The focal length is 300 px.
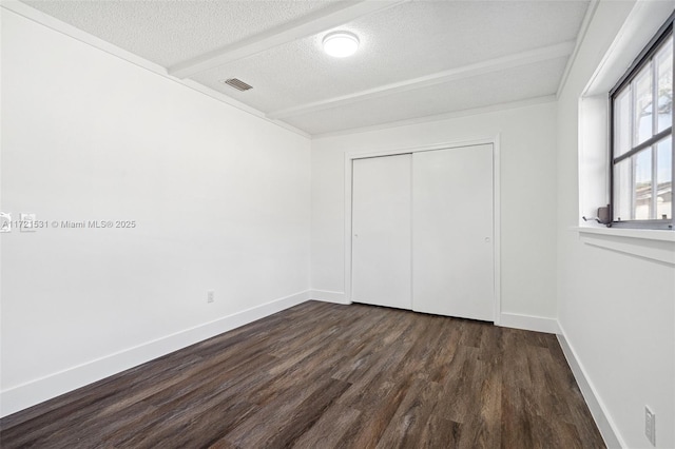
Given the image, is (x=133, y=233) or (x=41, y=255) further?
(x=133, y=233)

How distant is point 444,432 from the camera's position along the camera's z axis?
64.1 inches

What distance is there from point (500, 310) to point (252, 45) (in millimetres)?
3484

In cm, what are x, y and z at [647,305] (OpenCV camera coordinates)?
(120, 31, 117)

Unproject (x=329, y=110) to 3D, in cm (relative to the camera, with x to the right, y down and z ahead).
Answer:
(-9, -134, 352)

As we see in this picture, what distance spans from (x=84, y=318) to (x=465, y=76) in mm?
3528

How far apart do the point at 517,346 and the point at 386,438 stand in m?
1.81

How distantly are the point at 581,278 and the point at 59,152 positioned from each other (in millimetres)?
3655

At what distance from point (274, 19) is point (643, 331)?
2532 mm

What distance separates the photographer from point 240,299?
3.33 m

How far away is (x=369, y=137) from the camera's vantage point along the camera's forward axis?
4.13 meters

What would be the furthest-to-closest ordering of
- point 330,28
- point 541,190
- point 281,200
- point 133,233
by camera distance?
1. point 281,200
2. point 541,190
3. point 133,233
4. point 330,28

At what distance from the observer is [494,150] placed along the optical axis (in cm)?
337

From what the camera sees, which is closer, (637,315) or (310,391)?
(637,315)

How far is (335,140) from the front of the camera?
434 centimetres

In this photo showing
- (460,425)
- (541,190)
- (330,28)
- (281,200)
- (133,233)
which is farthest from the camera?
(281,200)

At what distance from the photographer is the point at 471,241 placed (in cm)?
348

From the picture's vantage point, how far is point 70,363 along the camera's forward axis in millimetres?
2035

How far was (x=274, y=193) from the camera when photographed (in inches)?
150

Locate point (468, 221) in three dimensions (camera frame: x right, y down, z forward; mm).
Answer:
(1524, -31, 3500)

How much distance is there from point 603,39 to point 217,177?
10.1 feet

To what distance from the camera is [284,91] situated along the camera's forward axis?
10.00ft

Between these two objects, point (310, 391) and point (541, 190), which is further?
point (541, 190)
